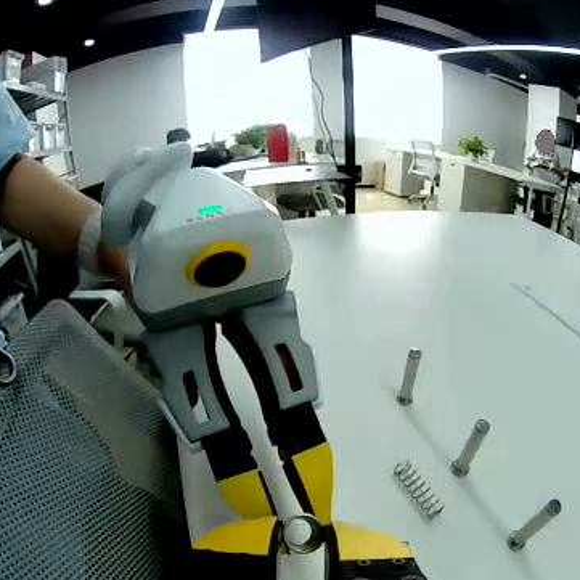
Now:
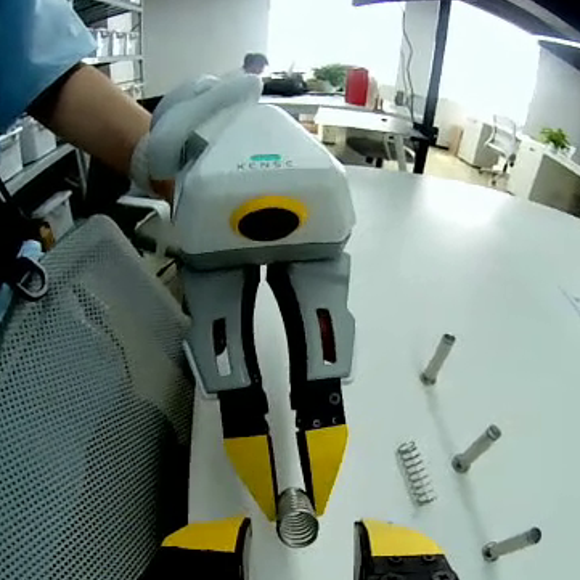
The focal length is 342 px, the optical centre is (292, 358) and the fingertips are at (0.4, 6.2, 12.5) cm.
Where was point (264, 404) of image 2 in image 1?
[247, 441]
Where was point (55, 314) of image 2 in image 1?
[28, 400]
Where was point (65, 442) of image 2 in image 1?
[57, 530]
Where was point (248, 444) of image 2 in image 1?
[241, 481]
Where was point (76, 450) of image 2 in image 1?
[70, 537]
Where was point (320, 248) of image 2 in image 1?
[267, 288]
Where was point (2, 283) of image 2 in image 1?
out of view
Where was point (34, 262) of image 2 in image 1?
[0, 350]
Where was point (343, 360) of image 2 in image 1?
[309, 385]
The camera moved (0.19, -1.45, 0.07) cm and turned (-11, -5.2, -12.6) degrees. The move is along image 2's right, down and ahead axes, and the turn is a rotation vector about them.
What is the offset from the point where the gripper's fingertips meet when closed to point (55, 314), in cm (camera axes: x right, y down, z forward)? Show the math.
Same point in image 1: (28, 400)
Lens distortion: too large to triangulate
Depth by eye ≈ 19.9 cm
Right of the camera ≈ -16.8 cm
Down from the camera ≈ -3.1 cm
From the fingertips = (right, down, depth) - fingertips = (-16.8, -3.1, 19.9) - (0.4, 6.2, 12.5) = (-17.2, -9.3, 7.4) cm
Between the fingers? no
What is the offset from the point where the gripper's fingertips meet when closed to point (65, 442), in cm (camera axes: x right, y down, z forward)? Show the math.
Same point in image 1: (57, 530)
Lens distortion: too large to triangulate
Depth by eye ≈ 18.6 cm
Right of the camera ≈ -15.1 cm
Down from the camera ≈ 5.6 cm
From the fingertips = (right, down, depth) - fingertips = (-15.1, 5.6, 18.6) - (0.4, 6.2, 12.5) = (-15.5, -0.6, 6.1) cm
Between the fingers? no
